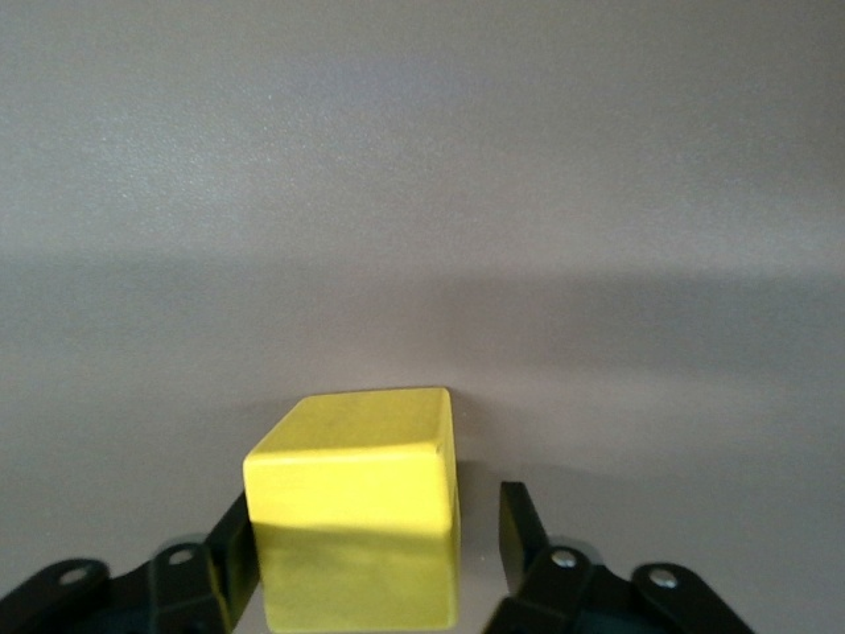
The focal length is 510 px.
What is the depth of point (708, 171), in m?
0.151
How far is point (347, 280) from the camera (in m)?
0.163
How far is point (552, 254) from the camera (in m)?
0.158
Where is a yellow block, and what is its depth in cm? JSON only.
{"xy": [350, 481], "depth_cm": 12.3}
